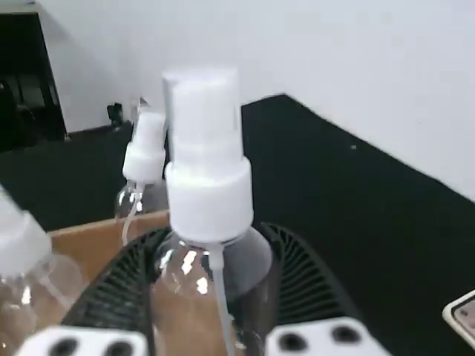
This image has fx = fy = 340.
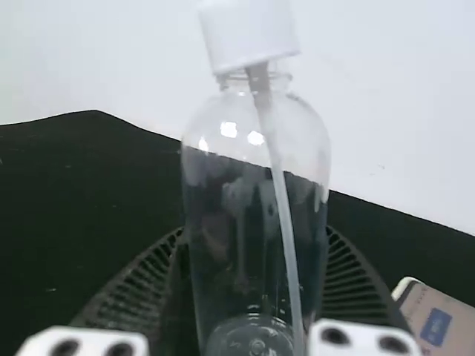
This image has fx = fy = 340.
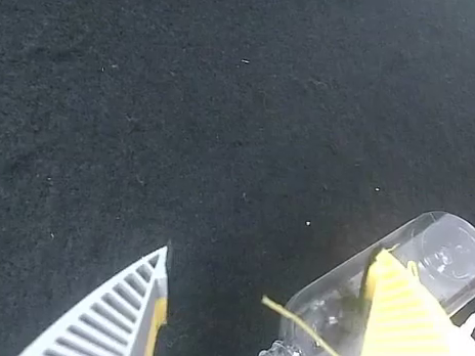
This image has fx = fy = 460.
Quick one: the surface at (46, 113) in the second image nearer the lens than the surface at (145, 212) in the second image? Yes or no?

No

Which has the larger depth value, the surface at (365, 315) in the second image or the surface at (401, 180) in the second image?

The surface at (401, 180) in the second image.

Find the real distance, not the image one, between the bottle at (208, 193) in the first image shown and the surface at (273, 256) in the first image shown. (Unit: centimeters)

3.4 cm

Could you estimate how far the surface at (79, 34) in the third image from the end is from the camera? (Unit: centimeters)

Depth: 139.5 cm.

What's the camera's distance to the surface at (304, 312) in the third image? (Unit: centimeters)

Around 16.6 cm.

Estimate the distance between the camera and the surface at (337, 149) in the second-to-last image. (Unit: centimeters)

Maybe 29.6 cm.

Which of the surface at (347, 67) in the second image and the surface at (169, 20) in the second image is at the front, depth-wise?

The surface at (347, 67) in the second image.

